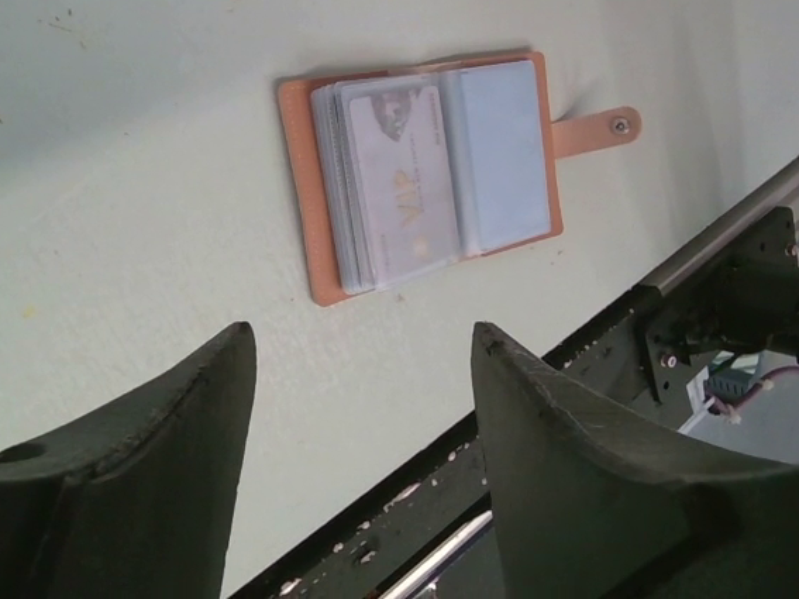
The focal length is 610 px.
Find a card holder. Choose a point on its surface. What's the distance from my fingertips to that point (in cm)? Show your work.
Where the fingertips would meet: at (361, 335), depth ≈ 14.9 cm
Card holder: at (508, 144), depth ≈ 32.2 cm
Ahead = object depth - fingertip depth = 32.2 - 14.9 = 17.3 cm
Right of the fingertips ≈ 7.6 cm
Down from the fingertips ≈ -8.1 cm
Total distance = √(ahead² + right² + down²) = √(17.3² + 7.6² + (-8.1)²) = 20.6 cm
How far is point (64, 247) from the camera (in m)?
0.232
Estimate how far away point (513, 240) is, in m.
0.334
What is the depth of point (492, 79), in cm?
31.4
